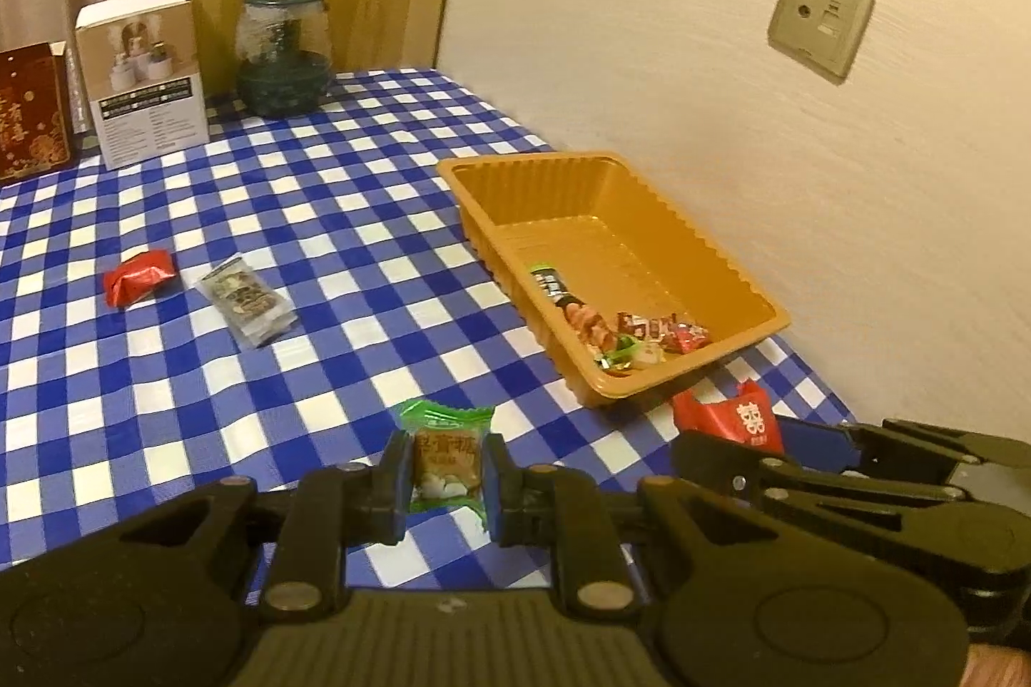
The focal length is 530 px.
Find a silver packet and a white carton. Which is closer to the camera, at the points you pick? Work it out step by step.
Silver packet: pixel (247, 302), depth ≈ 37.1 cm
White carton: pixel (143, 74), depth ≈ 46.6 cm
Depths: 37.1 < 46.6
Answer: silver packet
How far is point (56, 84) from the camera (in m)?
0.435
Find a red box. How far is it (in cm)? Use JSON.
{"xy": [25, 109], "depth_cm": 42.7}
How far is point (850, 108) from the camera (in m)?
0.329
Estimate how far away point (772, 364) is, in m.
0.425
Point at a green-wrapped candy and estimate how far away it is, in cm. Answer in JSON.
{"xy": [446, 461], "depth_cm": 14.3}
